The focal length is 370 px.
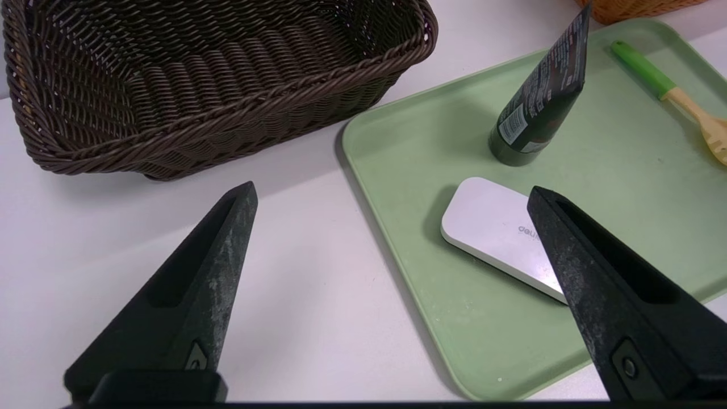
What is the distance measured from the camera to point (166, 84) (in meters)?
0.360

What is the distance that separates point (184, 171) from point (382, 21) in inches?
8.73

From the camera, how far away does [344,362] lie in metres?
0.274

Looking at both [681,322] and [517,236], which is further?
[517,236]

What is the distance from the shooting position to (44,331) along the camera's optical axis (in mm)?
283

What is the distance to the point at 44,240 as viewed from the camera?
31.3cm

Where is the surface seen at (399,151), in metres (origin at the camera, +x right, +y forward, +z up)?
(0.034, 0.342, 0.051)

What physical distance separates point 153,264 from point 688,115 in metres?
0.519

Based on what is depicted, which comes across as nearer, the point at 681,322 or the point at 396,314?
the point at 681,322

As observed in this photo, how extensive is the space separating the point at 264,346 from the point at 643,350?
0.257 metres

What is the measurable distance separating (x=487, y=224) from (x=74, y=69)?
355mm

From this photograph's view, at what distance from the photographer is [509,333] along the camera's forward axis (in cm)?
27.9

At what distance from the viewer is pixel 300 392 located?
26.6cm

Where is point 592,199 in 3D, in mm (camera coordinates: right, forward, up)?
(204, 324, 7)

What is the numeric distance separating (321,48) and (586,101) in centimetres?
27.5

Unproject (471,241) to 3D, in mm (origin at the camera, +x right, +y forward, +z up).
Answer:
(83, 281, -27)

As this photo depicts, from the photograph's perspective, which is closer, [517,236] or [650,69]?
[517,236]

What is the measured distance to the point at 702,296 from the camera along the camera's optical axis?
0.289 m

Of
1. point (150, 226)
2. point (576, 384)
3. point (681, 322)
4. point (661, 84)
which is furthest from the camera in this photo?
point (661, 84)

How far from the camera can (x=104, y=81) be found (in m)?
0.329

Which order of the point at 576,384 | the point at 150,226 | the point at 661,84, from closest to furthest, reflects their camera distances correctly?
the point at 576,384, the point at 150,226, the point at 661,84

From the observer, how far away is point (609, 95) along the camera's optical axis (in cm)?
36.8

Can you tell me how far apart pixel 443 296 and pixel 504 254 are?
0.188 feet
